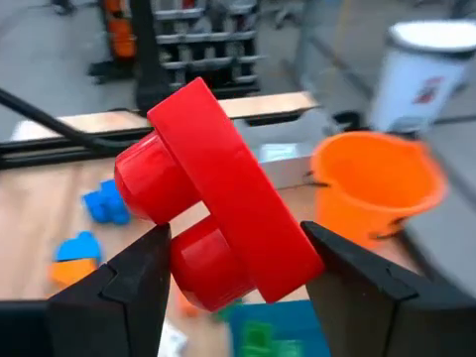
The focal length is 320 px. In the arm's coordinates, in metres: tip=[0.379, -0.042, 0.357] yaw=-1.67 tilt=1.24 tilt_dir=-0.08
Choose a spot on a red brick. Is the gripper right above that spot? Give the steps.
Red brick: at (217, 223)
Spot straight below the gripper: (234, 235)
Gap right in the picture ≈ -0.006 m
Gap up in the picture ≈ -0.013 m (measured in the arm's xy plane; from this camera angle, the point appears above the landing spot)
Picture right, in the arm's axes = (cos(yaw), sin(yaw)) = (cos(-1.67), sin(-1.67)) = (-0.099, -0.995)
Picture up, in the arm's axes = (-sin(yaw), cos(yaw)) = (0.995, -0.099)
Move = gap right × picture right + gap up × picture up = -0.006 × (-0.099, -0.995) + (-0.013) × (0.995, -0.099) = (-0.012, 0.007) m
Target = tip + move = (0.379, -0.042) + (-0.012, 0.007) = (0.367, -0.035) m
Length of the move = √((-0.012)² + 0.007²) = 0.014 m
Lined up (within 0.02 m)? 0.014 < 0.02, so yes
